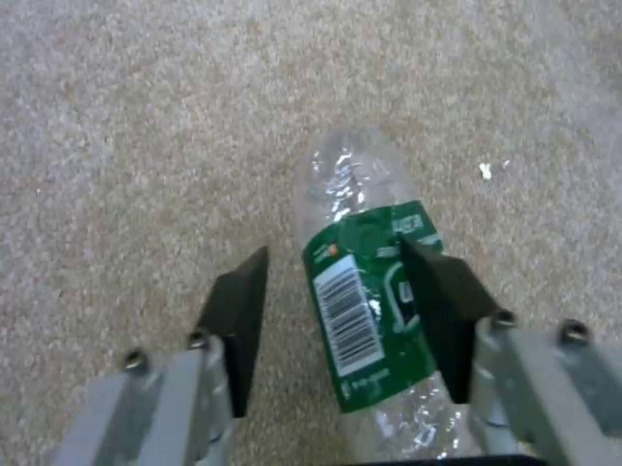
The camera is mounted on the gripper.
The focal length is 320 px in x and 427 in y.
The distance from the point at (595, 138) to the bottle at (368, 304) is 9.5 inches.
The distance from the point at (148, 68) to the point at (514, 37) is 10.6 inches.
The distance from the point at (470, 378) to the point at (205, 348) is 2.8 inches.
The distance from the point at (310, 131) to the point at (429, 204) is 3.1 inches.
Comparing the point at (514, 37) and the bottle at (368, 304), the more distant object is the point at (514, 37).
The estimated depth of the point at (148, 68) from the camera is 7.1 inches.
